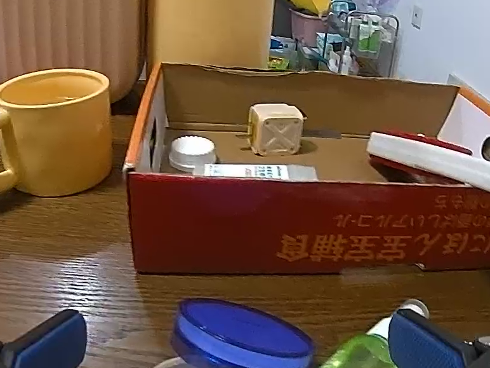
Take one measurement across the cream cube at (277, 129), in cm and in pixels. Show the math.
Actual size ≈ 5.0 cm
Edges: (247, 129), (303, 129)
Apparent size = 303 - 247 = 56 px
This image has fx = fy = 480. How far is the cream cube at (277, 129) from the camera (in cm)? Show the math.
Distance = focal length × actual size / apparent size = 480 × 5.0 / 56 = 42.9 cm
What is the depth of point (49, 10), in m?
0.427
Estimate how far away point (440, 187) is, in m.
0.263
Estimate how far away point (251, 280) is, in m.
0.288
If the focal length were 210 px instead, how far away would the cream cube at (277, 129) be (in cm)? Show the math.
Distance = focal length × actual size / apparent size = 210 × 5.0 / 56 = 18.8 cm
